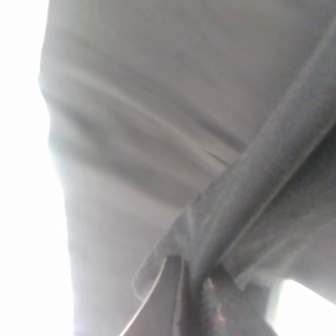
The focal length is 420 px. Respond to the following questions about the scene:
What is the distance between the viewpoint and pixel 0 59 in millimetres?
272

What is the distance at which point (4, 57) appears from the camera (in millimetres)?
271

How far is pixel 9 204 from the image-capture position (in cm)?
27.7

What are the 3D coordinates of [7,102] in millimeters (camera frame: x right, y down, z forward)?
(-102, -42, 272)

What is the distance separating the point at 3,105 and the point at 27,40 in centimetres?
4.5

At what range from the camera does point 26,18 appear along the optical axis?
0.844 feet

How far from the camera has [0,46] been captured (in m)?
0.272

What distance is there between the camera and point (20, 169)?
0.889ft

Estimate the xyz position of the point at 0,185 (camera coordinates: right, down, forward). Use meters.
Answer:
(-0.109, 0.011, 0.280)

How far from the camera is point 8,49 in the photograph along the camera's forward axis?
268mm

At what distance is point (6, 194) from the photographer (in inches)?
10.95
